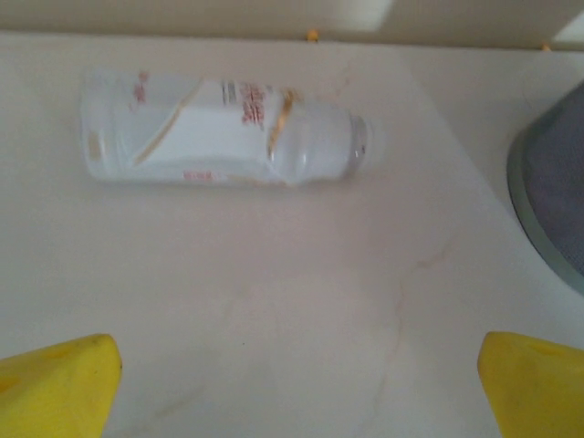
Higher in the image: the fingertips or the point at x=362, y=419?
the fingertips
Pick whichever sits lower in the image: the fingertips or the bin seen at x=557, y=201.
the fingertips
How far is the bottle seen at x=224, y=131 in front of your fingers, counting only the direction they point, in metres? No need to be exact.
0.14
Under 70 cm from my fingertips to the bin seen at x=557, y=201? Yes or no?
yes
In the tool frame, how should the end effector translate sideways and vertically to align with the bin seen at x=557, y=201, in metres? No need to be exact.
right 0.22 and down 0.04
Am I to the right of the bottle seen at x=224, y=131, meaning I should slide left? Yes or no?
yes
